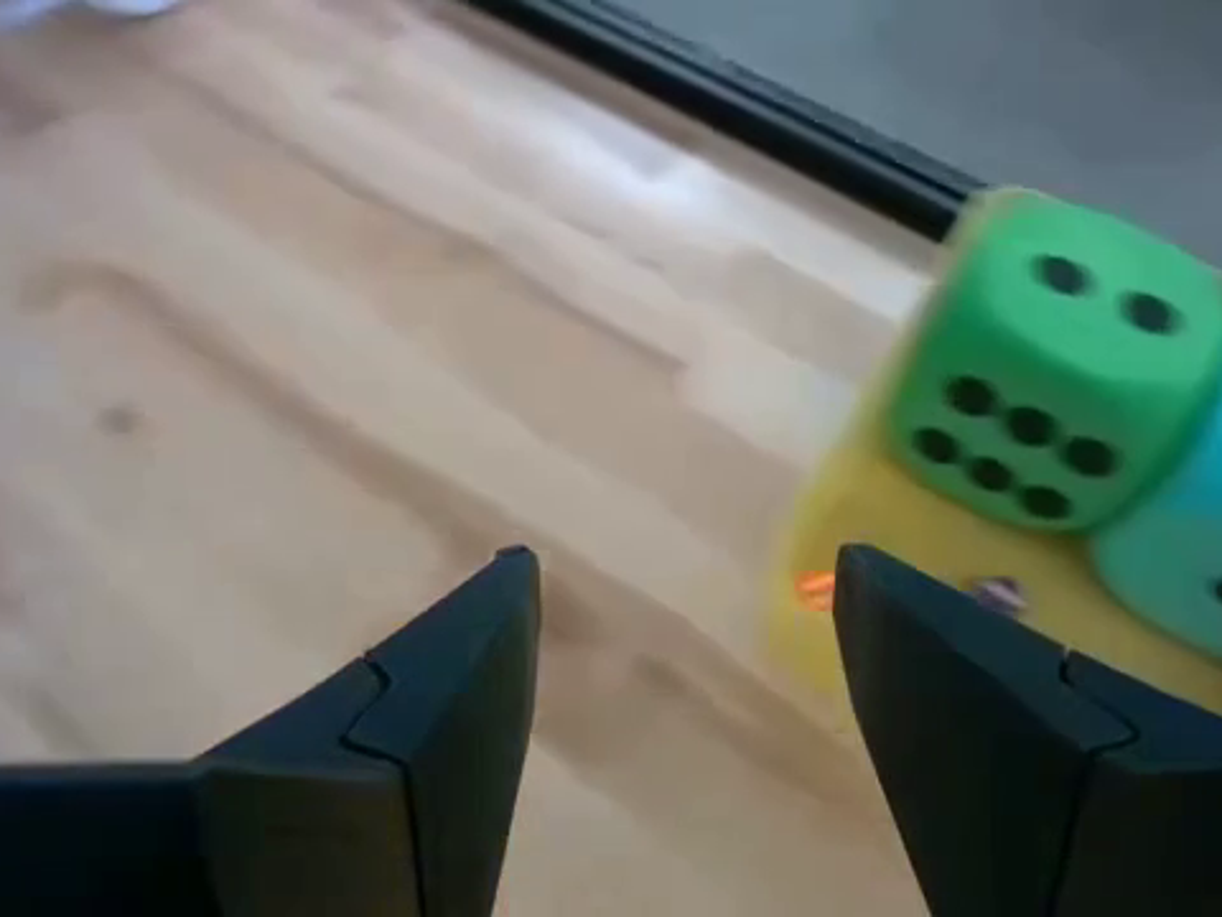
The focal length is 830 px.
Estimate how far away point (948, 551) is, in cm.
29.2
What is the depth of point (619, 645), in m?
0.271
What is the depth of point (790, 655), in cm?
27.1
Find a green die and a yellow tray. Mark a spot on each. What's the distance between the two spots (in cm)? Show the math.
Green die: pixel (1065, 370), depth ≈ 23.6 cm
Yellow tray: pixel (866, 505), depth ≈ 29.9 cm
Offset across the image ≈ 5.7 cm
Depth offset = 29.9 − 23.6 = 6.3 cm
Straight-line distance = √(offset across the image² + depth offset²) = √(5.7² + 6.3²) = 8.5 cm
